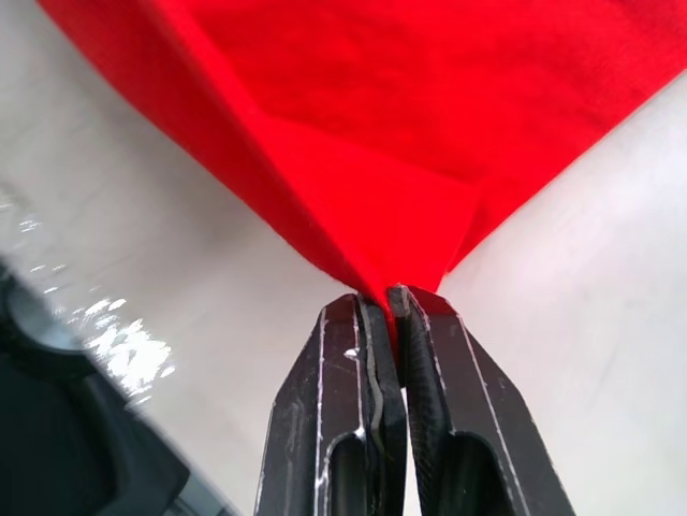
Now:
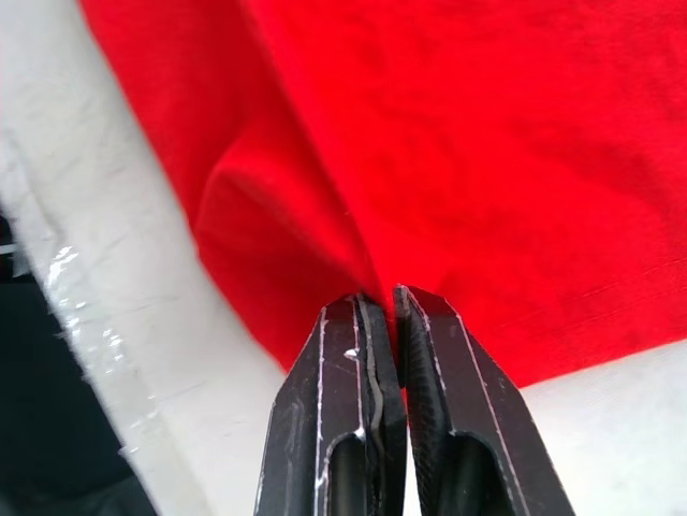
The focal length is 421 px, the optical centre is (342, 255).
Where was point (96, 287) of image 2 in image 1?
[71, 248]
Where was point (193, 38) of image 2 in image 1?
out of view
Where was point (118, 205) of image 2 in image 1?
[87, 163]
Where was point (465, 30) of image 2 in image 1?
out of view
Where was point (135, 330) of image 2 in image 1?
[123, 280]
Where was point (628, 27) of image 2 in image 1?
out of view
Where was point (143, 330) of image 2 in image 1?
[132, 278]
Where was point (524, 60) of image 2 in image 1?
out of view
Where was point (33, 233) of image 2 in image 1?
out of view
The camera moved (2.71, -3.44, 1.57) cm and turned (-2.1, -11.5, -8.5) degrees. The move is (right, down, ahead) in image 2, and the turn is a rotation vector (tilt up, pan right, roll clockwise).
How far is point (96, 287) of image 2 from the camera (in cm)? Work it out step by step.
In image 1: (71, 248)
Lens distortion: small
With the camera's turn undone = (71, 248) rotated by (2.1, 11.5, 8.5) degrees = (182, 204)
Shift in x = 182 - 96 = 86 px
Pixels from centre = 182 - 342 = -160 px
Depth = (focal length * move right - pixels from centre * move ahead) / shift = (421 * 2.71 - (-160) * 1.57) / 86 = (1140.91 - (-251.2)) / 86 = 1392.11 / 86 = 16.2 cm
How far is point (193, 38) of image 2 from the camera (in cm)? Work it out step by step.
In image 1: out of view, so can't triangulate
Estimated depth ≈ 13.6 cm
